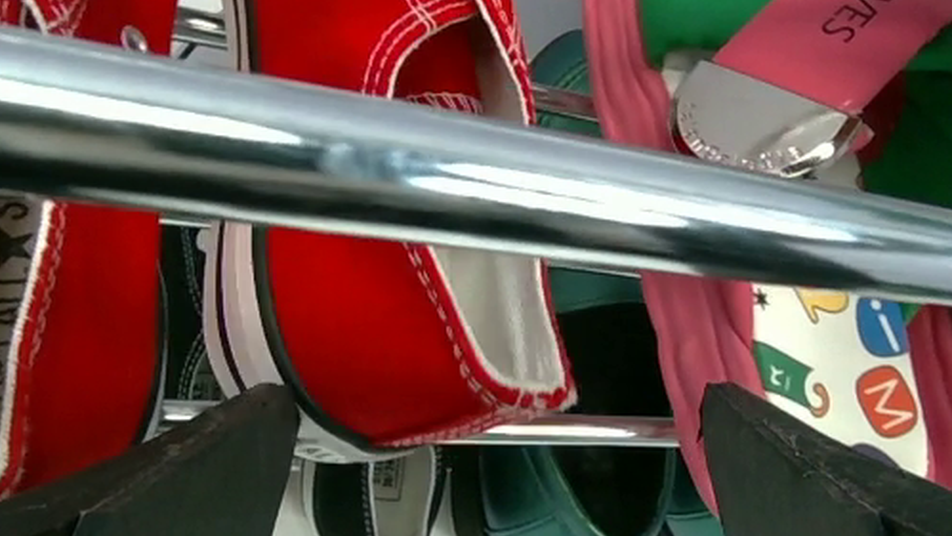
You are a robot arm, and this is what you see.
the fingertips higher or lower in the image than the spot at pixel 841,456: higher
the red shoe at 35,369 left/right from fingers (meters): left: 0.08
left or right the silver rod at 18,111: left
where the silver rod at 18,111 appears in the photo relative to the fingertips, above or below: above
